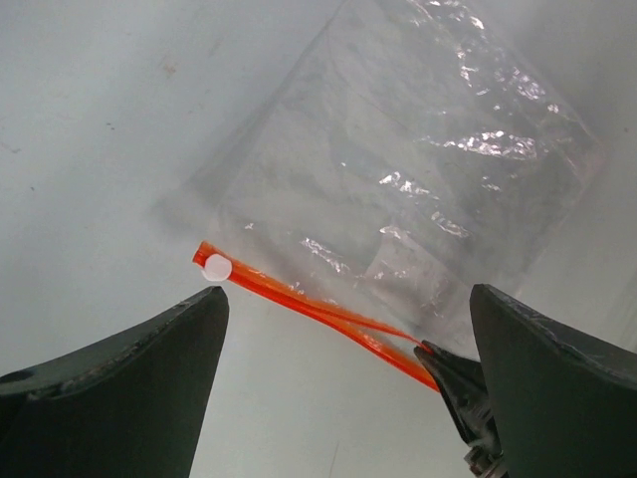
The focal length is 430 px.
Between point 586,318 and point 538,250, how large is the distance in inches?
4.25

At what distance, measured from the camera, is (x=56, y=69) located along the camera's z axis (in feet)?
0.780

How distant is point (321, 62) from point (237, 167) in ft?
0.295

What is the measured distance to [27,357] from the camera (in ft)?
0.846

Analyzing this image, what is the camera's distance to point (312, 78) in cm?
28.4

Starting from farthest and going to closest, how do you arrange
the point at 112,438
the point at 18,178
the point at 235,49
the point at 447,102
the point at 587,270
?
the point at 587,270, the point at 447,102, the point at 235,49, the point at 18,178, the point at 112,438

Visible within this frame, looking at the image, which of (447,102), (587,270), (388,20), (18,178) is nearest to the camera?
(18,178)

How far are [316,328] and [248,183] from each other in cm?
11.5

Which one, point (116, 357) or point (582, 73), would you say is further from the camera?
point (582, 73)

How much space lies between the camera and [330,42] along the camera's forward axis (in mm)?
284

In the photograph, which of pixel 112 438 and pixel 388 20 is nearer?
pixel 112 438

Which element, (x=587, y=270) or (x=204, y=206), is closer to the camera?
(x=204, y=206)

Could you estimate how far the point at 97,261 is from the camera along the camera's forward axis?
0.261 meters

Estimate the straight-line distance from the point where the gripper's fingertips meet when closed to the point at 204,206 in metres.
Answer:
0.155

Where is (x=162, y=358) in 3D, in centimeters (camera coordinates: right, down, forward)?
(-3.6, 2.8, 10.2)

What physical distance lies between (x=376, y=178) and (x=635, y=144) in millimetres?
290

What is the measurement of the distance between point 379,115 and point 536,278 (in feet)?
0.714

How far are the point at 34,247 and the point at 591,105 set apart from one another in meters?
0.444

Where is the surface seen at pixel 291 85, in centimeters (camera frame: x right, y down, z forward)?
(-1.7, -10.0, 28.0)

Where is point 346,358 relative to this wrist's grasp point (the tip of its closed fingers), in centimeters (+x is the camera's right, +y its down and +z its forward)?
(1.2, 7.2, 18.0)

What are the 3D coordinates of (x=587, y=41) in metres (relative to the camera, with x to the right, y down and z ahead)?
(0.237, -0.174, 0.357)

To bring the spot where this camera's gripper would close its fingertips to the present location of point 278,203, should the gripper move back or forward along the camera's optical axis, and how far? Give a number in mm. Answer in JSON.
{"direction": "forward", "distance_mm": 142}

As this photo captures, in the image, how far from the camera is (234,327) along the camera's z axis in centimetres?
29.6

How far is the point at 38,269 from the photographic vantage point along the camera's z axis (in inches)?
9.92

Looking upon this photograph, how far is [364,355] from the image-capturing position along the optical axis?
0.334 m

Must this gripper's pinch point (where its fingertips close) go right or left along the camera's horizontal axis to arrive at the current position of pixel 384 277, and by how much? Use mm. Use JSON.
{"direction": "right", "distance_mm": 42}

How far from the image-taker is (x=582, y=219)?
0.391m
